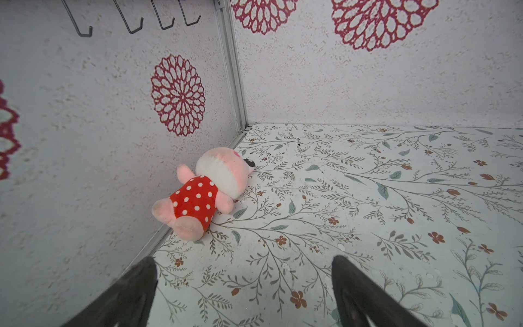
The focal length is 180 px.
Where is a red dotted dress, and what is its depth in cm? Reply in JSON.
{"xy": [193, 199], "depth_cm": 29.8}
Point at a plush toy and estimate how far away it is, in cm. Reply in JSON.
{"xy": [207, 192], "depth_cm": 31.1}
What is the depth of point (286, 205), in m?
0.335
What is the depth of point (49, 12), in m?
0.224
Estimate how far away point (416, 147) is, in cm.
39.7
